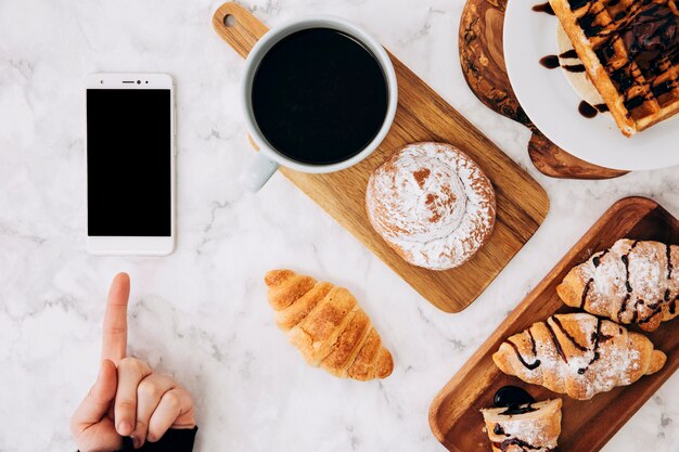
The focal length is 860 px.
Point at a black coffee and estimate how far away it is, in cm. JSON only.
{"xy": [319, 97], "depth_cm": 60.8}
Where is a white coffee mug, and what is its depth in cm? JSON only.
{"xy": [267, 151], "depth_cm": 59.6}
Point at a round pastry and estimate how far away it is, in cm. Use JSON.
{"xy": [432, 205], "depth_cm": 63.9}
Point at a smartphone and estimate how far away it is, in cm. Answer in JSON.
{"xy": [129, 163], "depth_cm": 70.7}
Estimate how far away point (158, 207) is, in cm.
71.0
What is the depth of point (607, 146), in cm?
63.4
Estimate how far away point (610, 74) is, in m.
0.60
